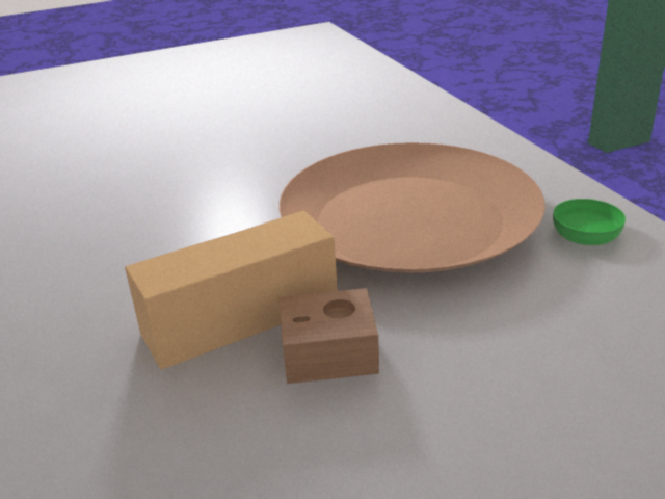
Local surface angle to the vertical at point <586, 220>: 90 degrees
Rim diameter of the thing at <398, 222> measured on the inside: 27 cm
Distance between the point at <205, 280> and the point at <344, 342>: 12 cm
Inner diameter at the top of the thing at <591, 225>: 7 cm
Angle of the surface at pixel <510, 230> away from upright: 62 degrees
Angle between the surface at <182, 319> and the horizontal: 90 degrees
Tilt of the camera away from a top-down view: 58 degrees
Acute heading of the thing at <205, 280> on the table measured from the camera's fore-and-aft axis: 62 degrees
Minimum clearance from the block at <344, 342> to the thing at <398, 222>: 5 cm
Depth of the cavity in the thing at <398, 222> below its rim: 3 cm
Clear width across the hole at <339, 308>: 3 cm
